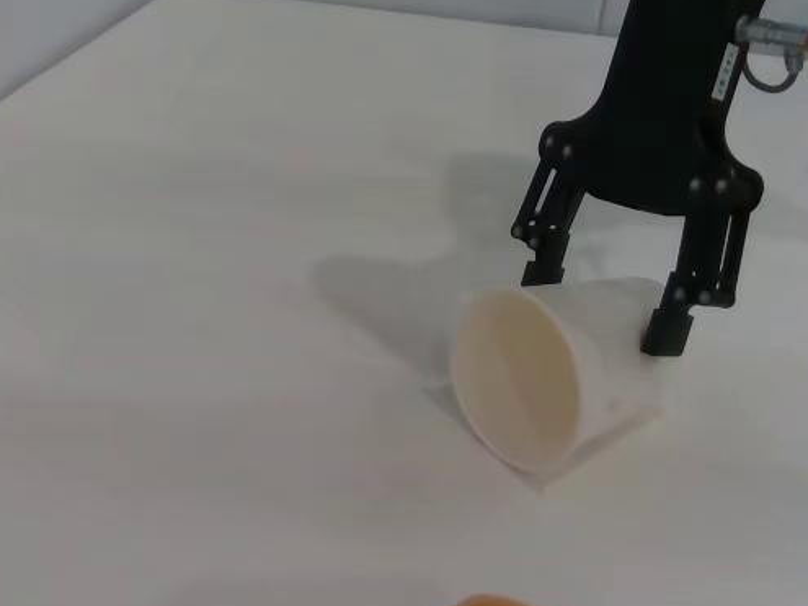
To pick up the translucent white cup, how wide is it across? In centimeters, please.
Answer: ~8.2 cm
